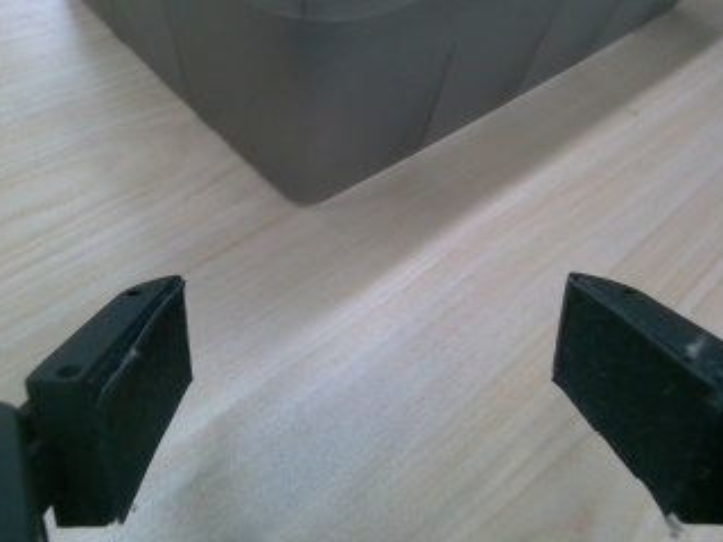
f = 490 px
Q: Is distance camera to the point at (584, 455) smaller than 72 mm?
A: no
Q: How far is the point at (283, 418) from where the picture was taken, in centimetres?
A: roughly 13.1 cm
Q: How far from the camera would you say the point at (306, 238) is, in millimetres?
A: roughly 165 mm
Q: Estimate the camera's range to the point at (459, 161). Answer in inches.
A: roughly 7.8 in
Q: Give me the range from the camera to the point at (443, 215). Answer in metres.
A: roughly 0.180 m
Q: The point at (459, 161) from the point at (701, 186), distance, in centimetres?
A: roughly 10.0 cm
